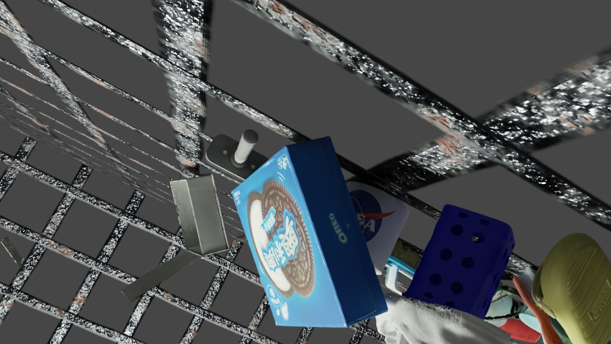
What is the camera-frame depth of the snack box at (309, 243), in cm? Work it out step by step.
Opposite edges: (281, 148), (342, 328)
Physical size across the view ≈ 22.7 cm
Size in pixels = √((342 − 281)² + (328 − 148)²) = 190 px
Focal length ≈ 550 px
Distance from the camera = focal length × physical size ÷ size in pixels = 550 × 22.7 ÷ 190 = 65.7 cm
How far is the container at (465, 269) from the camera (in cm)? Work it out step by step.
Opposite edges: (482, 214), (445, 306)
Physical size across the view ≈ 11.1 cm
Size in pixels = √((482 − 445)² + (306 − 214)²) = 99 px
Distance from the camera = focal length × physical size ÷ size in pixels = 550 × 11.1 ÷ 99 = 61.7 cm
